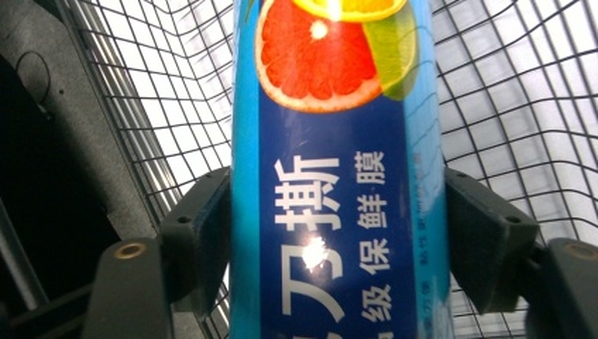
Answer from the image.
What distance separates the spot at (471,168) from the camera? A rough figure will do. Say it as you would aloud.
One hundred forty millimetres.
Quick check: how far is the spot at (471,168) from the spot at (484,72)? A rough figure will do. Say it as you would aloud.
Forty-two millimetres.
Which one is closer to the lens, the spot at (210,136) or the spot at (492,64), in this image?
The spot at (492,64).
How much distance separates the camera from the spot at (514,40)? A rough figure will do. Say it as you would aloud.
One hundred twenty-three millimetres.
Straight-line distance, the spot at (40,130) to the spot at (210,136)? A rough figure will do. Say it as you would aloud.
One thousand one hundred sixteen millimetres.
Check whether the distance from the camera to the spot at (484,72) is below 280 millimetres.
Yes.
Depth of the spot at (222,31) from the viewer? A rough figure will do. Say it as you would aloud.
One hundred sixty-eight millimetres.
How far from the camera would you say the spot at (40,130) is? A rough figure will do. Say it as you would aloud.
Nine hundred seventy-five millimetres.
